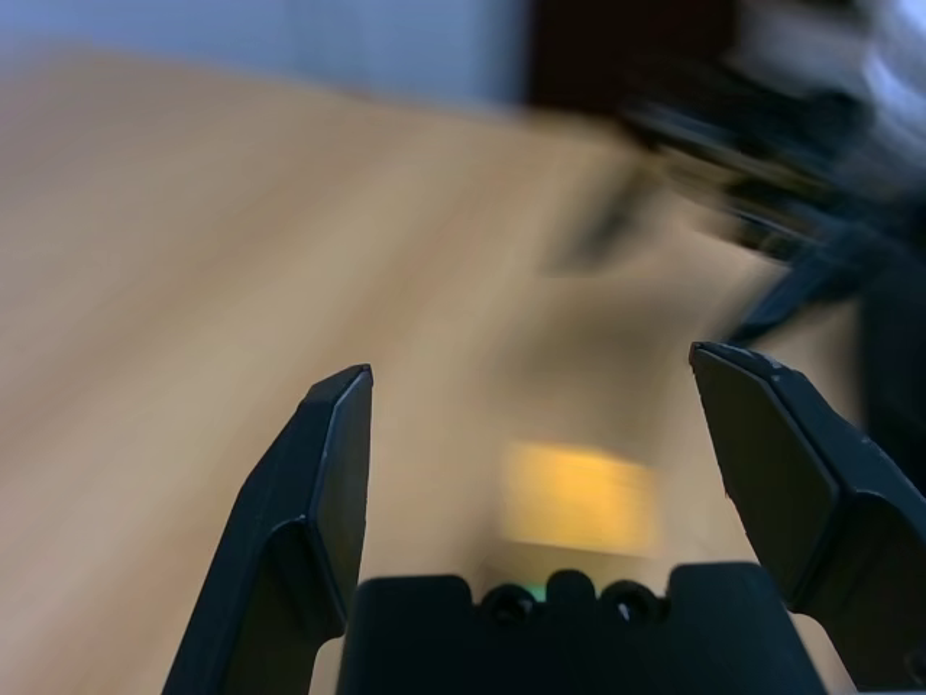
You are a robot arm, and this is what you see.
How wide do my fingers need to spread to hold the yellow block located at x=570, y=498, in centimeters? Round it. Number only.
9

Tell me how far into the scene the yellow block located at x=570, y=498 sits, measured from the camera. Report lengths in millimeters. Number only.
338

